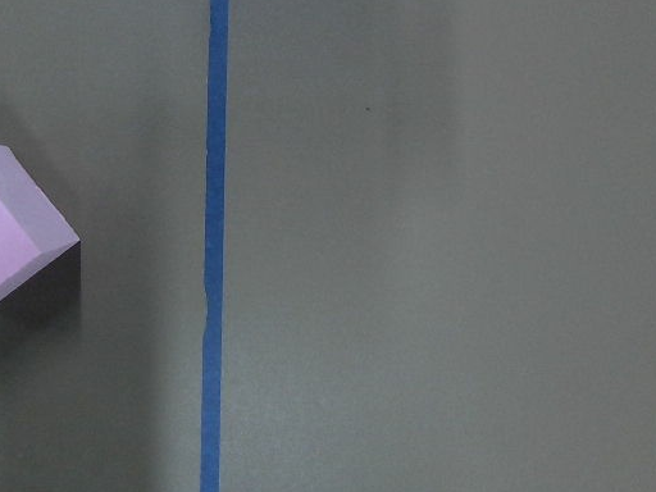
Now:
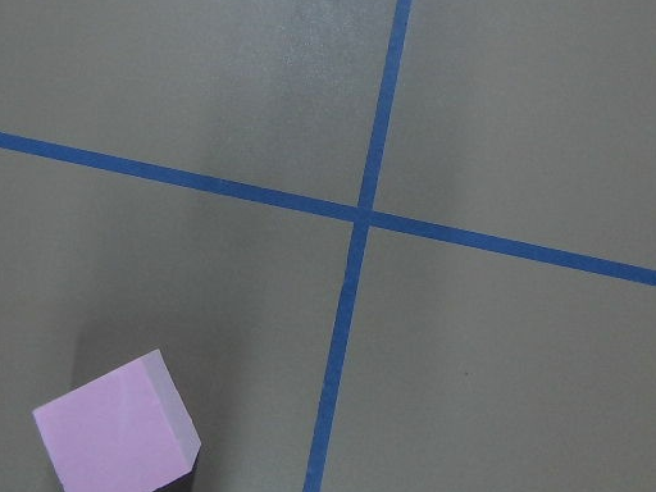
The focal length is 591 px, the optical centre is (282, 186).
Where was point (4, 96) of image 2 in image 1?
out of view
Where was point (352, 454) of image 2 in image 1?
[253, 218]
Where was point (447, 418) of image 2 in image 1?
[353, 161]
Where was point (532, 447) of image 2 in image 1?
[451, 175]
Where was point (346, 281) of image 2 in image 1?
[213, 29]
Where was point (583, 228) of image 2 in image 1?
out of view
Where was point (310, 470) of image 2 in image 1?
[209, 244]
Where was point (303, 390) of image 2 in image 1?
[185, 161]
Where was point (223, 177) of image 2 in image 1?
out of view
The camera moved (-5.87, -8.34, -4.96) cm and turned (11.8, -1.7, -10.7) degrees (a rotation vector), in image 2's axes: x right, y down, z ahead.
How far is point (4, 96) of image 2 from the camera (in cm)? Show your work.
In image 1: out of view, so can't triangulate
Depth by eye ~ 39.4 cm
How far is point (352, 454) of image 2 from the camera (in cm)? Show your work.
In image 1: (253, 218)
Lens distortion: small
With the camera's turn undone = (253, 218) rotated by (-11.8, 1.7, 10.7) degrees = (253, 338)
Parallax in y = 338 - 454 = -116 px
Pixels from centre = 338 - 186 = 152 px
Depth = (focal length * move down - pixels from centre * move ahead) / parallax = (591 * (-8.34) - 152 * (-4.96)) / (-116) = (-4928.94 - (-753.92)) / (-116) = -4175.02 / (-116) = 36.0 cm
